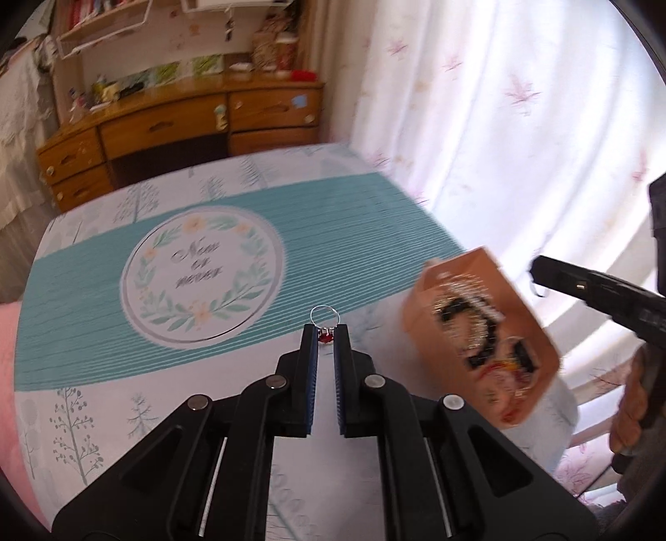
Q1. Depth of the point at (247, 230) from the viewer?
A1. 30.5 cm.

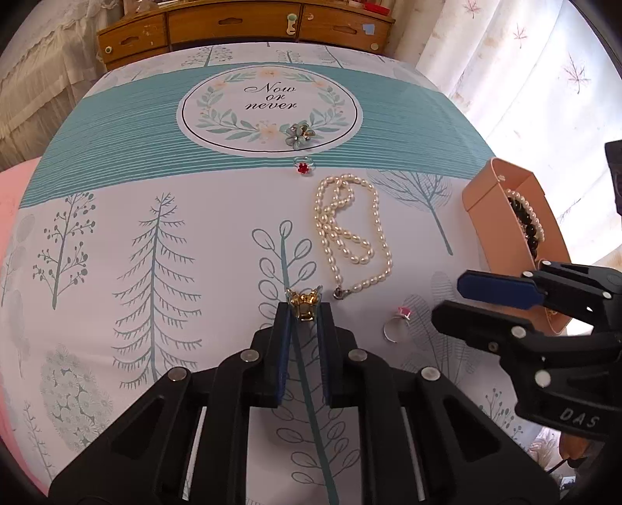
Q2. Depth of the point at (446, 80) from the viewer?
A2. 46.1 cm.

